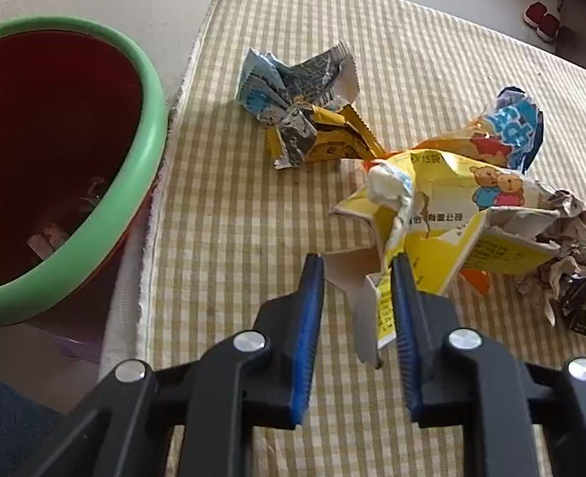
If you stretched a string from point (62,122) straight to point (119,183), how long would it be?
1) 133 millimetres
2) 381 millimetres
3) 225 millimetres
3)
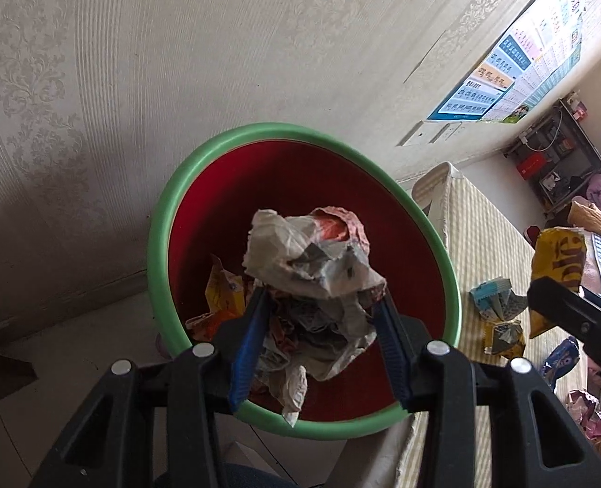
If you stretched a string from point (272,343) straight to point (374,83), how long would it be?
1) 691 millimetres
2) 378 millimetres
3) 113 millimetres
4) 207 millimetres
2)
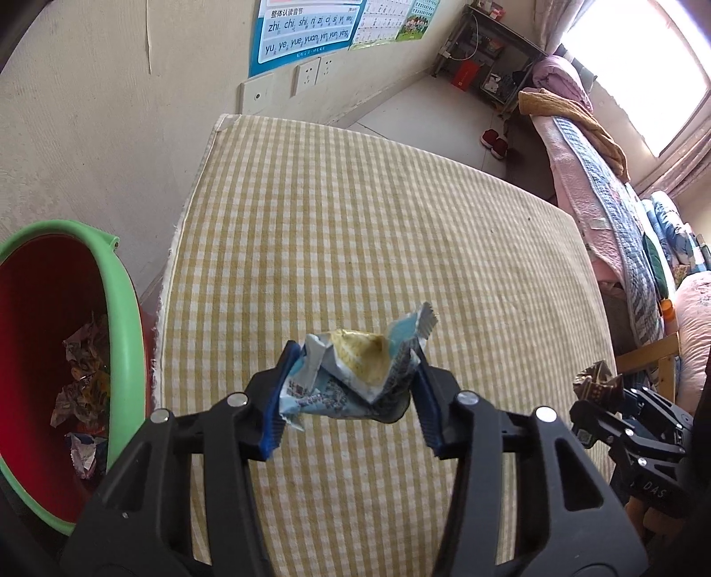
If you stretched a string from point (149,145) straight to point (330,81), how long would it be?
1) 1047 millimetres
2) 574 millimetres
2)
